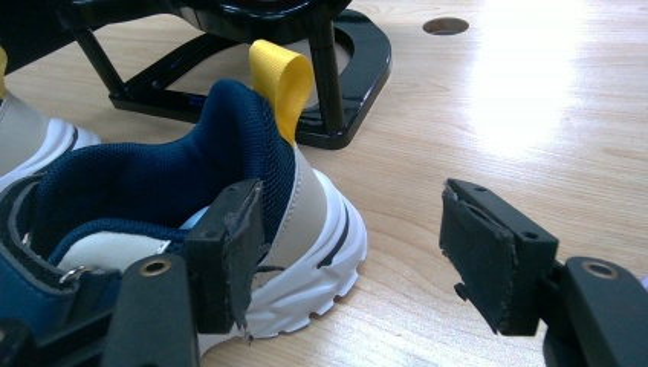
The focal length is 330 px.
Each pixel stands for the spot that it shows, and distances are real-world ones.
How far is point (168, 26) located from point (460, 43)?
422 millimetres

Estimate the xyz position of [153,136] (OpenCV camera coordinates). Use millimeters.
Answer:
(-154, -42, 300)

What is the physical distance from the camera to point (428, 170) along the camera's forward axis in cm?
22.5

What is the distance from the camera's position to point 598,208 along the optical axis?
0.187 m

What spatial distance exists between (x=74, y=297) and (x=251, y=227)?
54 millimetres

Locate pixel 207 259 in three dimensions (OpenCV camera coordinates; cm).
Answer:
(-2.3, 1.5, 6.6)

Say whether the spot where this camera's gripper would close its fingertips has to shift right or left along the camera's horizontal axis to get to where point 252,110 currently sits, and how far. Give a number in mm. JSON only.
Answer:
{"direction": "left", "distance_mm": 33}

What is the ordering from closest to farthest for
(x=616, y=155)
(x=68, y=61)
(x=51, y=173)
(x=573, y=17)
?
(x=51, y=173) < (x=616, y=155) < (x=573, y=17) < (x=68, y=61)

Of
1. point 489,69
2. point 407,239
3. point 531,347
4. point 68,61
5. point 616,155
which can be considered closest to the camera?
point 531,347

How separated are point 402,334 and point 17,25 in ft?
3.942

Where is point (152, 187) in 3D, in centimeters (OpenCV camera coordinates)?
(-7.6, 0.2, 14.8)

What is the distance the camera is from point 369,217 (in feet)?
0.667

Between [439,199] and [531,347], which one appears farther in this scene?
[439,199]

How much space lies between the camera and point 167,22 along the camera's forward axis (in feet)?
1.705

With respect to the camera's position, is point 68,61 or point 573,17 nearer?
point 573,17

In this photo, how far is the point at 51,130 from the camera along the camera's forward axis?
0.243 metres

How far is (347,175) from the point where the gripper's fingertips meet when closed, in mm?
121

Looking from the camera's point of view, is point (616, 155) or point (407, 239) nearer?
point (407, 239)

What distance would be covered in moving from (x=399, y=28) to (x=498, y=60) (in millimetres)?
127

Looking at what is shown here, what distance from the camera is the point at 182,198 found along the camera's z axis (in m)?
0.157

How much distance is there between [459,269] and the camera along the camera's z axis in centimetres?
9.1

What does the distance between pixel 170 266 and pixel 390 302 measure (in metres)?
0.127

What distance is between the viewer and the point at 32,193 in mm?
116

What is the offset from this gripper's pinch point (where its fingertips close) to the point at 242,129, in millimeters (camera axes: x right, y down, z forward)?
(-37, -25, 4)

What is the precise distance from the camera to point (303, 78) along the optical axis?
126mm

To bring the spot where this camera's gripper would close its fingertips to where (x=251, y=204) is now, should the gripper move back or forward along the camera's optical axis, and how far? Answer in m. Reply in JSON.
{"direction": "back", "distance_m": 0.028}

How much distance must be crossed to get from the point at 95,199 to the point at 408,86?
0.836 feet
